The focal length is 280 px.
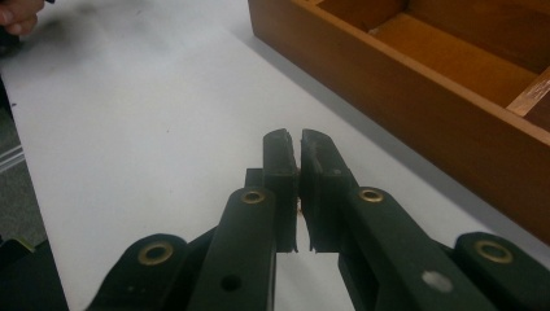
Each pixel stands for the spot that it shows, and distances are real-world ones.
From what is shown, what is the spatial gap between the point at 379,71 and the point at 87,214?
18.9 centimetres

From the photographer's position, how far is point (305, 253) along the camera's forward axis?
0.145 m

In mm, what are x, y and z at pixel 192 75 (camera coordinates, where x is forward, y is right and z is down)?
(226, -66, -64)

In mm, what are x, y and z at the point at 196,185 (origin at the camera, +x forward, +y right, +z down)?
(170, -47, 19)

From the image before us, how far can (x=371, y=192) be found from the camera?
74 mm

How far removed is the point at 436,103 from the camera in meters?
0.141

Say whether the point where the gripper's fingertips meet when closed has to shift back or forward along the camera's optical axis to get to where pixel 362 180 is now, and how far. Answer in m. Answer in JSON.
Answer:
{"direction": "forward", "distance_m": 0.052}

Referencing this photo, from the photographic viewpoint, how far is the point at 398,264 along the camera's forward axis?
0.051 m

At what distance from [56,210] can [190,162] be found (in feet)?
0.272

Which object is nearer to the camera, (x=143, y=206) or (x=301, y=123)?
(x=143, y=206)

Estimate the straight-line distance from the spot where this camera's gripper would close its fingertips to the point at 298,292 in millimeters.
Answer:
63

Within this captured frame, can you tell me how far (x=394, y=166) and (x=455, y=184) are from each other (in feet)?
0.111

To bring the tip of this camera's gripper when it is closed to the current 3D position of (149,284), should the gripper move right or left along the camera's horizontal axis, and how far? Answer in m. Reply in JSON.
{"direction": "left", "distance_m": 0.031}

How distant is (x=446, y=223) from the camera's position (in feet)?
0.484

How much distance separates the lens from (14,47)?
0.266 metres

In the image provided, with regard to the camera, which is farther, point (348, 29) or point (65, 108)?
point (65, 108)

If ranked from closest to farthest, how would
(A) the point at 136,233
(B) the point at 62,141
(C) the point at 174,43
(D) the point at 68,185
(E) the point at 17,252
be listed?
(A) the point at 136,233
(D) the point at 68,185
(B) the point at 62,141
(C) the point at 174,43
(E) the point at 17,252

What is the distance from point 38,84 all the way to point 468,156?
315 mm

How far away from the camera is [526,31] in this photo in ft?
0.642

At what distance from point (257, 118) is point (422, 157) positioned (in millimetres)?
108

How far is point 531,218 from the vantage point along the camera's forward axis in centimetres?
13.6

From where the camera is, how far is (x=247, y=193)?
0.074 metres

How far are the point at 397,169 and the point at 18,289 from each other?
1.147ft

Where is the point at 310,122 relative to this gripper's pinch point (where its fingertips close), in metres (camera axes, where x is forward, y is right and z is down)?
(0.079, 0.016, -0.029)

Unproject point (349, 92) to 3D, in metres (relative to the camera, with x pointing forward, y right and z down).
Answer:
(0.191, 0.051, -0.042)

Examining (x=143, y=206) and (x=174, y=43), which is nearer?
(x=143, y=206)

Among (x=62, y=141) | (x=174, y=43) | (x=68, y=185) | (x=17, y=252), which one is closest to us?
(x=68, y=185)
